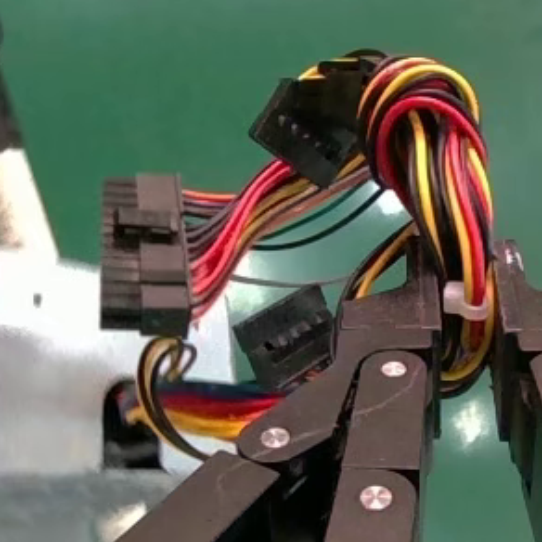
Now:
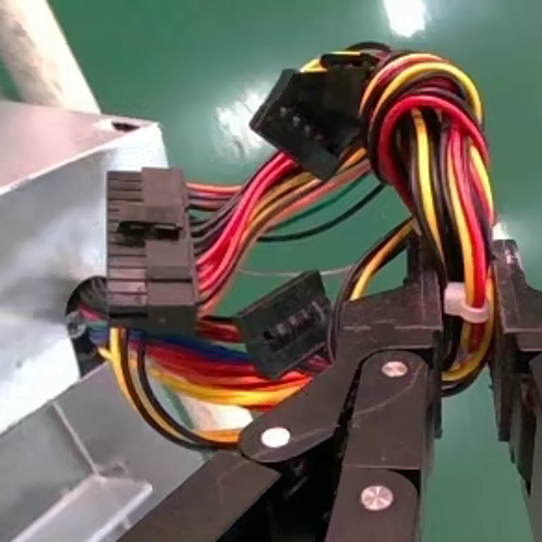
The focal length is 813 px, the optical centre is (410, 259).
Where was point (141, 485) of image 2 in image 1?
out of view
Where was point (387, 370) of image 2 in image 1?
on the gripper
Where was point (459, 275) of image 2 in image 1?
on the gripper
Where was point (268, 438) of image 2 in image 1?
on the gripper
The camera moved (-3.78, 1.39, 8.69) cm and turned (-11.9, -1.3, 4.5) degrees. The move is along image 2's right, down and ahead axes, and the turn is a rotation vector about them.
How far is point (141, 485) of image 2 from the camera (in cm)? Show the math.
Same point in image 1: out of view, so can't triangulate
Depth by eye ≈ 44.0 cm
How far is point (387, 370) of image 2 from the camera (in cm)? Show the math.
Same point in image 1: it moves with the camera, so can't triangulate
Depth by eye ≈ 11.5 cm
